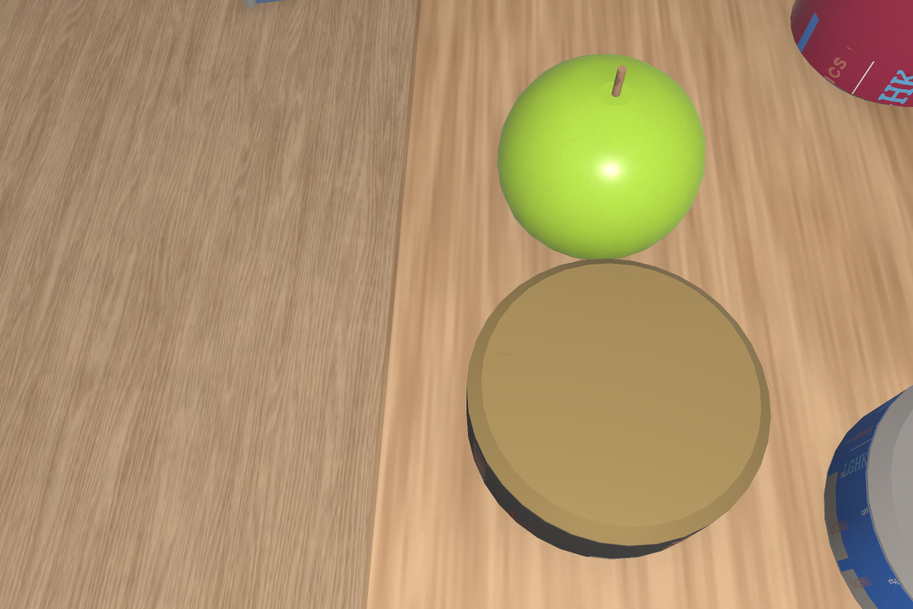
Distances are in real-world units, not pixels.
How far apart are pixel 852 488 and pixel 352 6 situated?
1.38m

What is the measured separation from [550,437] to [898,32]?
19.4 cm

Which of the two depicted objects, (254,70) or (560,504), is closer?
(560,504)

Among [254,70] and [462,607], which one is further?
[254,70]

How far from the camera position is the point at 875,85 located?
0.28m

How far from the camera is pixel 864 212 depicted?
0.887 ft

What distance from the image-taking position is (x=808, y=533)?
0.723 ft

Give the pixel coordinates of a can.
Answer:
[615, 408]

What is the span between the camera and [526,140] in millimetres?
223

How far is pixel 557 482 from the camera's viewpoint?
7.61 inches

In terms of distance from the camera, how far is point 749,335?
249 mm

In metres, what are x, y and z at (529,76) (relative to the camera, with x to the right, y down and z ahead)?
(0.030, -0.093, 0.301)

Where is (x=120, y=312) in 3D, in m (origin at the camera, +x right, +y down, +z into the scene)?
(-0.511, 0.012, 1.121)

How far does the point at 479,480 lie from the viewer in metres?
0.23

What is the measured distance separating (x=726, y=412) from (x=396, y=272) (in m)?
0.12

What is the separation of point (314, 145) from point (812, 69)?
1046mm

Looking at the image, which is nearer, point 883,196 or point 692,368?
point 692,368

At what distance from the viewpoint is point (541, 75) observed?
0.23m
